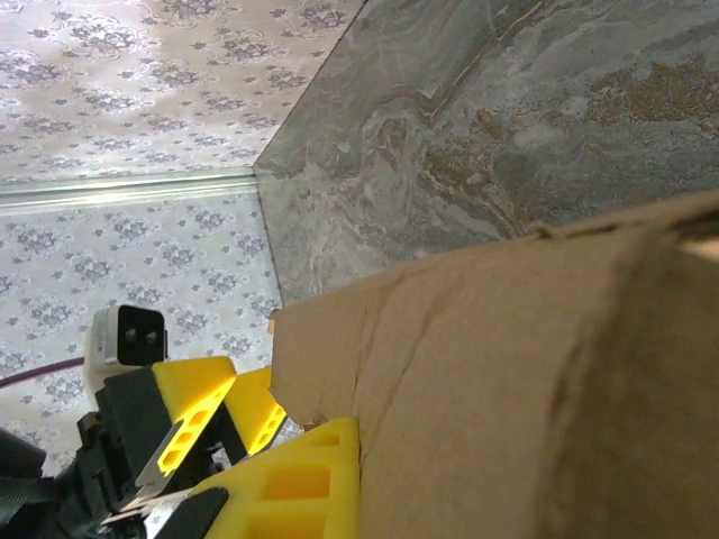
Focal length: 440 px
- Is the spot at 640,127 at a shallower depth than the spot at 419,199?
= yes
